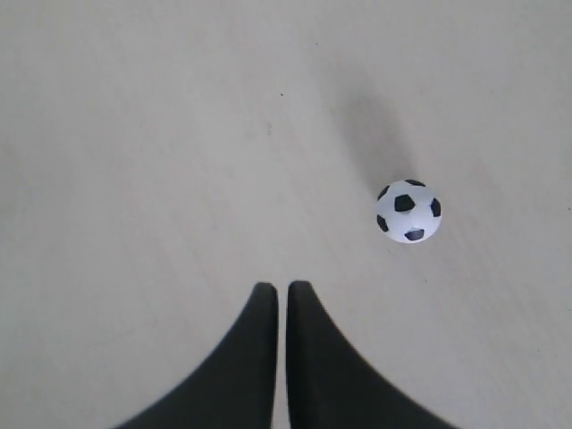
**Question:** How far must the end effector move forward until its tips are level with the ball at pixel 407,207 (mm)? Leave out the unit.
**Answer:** 107

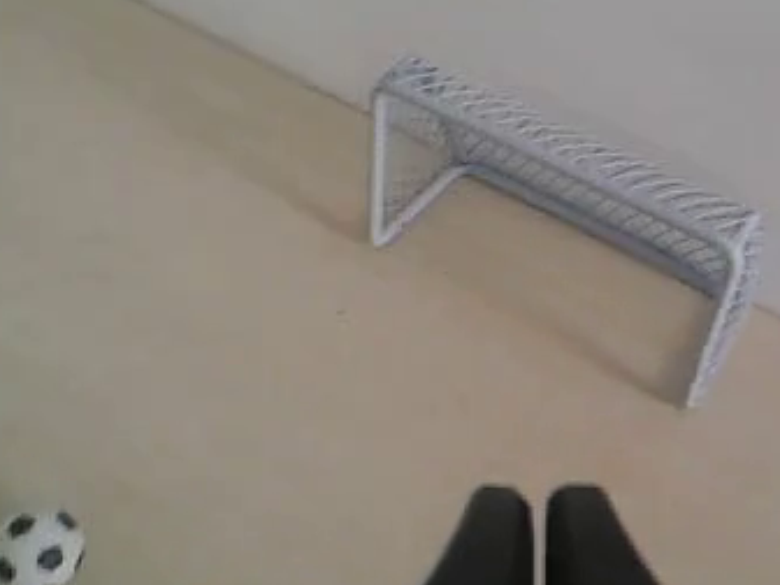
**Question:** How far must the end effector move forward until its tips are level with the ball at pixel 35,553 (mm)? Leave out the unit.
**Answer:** 285

